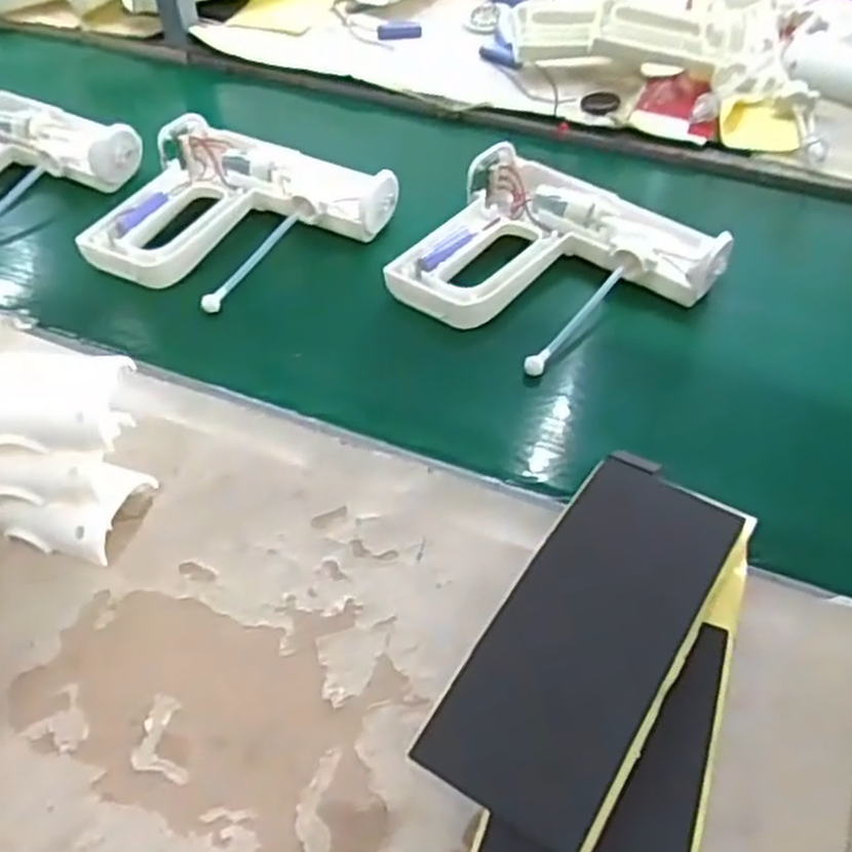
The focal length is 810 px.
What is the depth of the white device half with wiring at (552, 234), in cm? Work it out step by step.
Opposite edges: (468, 166), (724, 271)
True size: about 21.4 cm
Size in pixels = sqrt((724 - 468)^2 + (271 - 166)^2) = 277 px
Distance = focal length * true size / size in pixels = 810 * 21.4 / 277 = 62.6 cm
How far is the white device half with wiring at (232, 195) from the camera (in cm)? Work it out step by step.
Opposite edges: (77, 245), (398, 183)
True size: about 27.4 cm
Size in pixels = sqrt((398 - 77)^2 + (245 - 183)^2) = 327 px
Distance = focal length * true size / size in pixels = 810 * 27.4 / 327 = 67.9 cm
